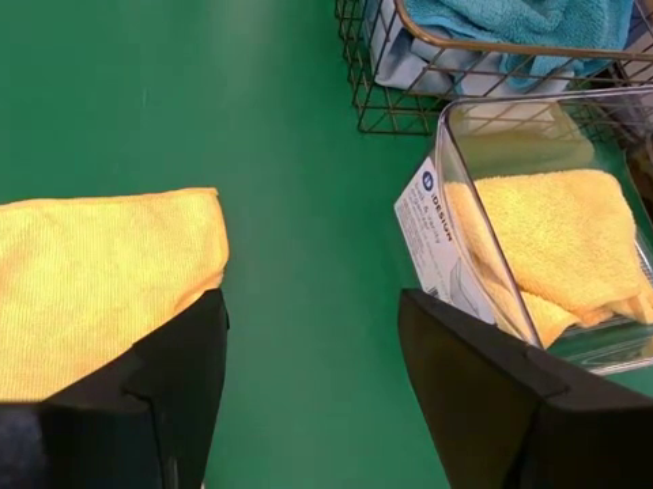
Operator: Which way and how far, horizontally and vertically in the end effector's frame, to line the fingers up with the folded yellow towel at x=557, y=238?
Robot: 0.182 m to the right; 0.043 m down
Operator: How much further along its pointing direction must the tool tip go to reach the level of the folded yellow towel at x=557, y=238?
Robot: approximately 0.180 m
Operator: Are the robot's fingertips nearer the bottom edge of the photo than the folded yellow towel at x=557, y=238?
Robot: yes
